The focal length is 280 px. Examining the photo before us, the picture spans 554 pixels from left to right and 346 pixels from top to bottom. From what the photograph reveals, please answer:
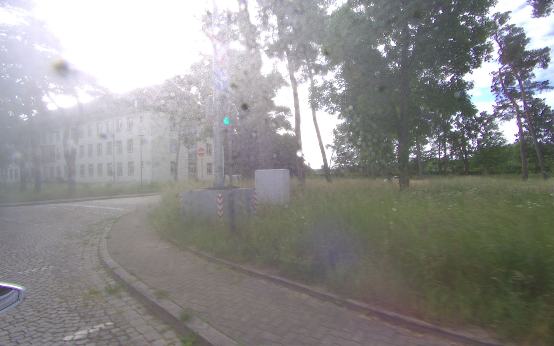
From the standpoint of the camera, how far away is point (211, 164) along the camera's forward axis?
180 feet

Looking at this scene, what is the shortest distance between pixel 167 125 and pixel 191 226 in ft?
142

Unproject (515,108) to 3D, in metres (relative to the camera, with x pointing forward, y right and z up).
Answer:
(43.39, 36.42, 10.26)

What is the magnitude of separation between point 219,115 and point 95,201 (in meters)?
16.4

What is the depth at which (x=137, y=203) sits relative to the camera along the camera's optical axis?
17.7 meters

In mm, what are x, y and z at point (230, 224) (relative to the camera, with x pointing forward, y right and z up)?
(5428, -904, -844)

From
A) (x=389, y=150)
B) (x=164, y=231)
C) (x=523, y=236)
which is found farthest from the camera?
(x=389, y=150)

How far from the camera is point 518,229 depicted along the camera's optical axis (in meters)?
3.08

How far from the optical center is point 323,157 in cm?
3206

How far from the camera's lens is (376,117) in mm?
16193

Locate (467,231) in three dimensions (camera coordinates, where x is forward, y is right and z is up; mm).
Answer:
(3700, 2477, -673)

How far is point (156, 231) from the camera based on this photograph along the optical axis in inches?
308

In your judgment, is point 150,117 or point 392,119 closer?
point 392,119

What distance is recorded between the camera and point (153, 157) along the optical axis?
43.5 m

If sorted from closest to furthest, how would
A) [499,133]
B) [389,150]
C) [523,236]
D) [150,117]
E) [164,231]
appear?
[523,236], [164,231], [389,150], [150,117], [499,133]

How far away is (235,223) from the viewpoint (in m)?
5.52

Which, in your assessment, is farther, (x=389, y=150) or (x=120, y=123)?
(x=120, y=123)

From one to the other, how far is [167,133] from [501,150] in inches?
3449

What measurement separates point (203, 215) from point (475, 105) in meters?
16.3

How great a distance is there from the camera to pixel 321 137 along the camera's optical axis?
32.4 m

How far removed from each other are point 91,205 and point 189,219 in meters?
13.2

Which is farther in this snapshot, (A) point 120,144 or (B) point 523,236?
(A) point 120,144

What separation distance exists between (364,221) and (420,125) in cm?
1515
